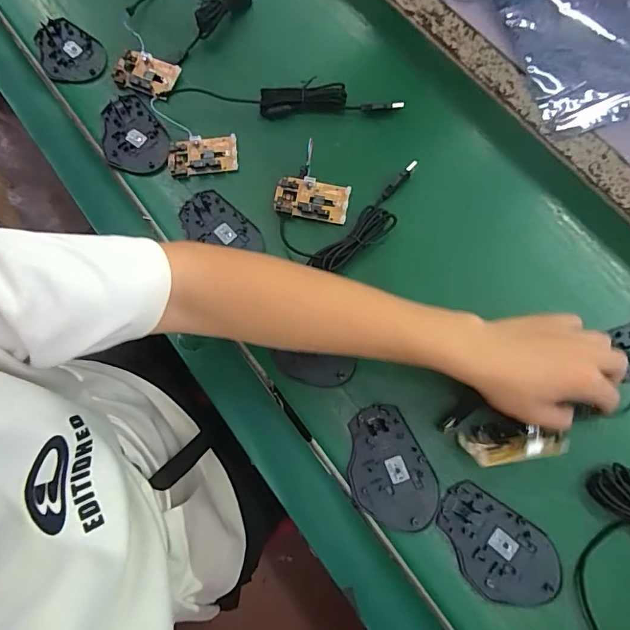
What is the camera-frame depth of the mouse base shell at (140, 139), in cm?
52.5
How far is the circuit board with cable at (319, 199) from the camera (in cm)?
47.8
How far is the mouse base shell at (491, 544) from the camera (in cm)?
38.7
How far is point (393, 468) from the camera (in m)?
0.41
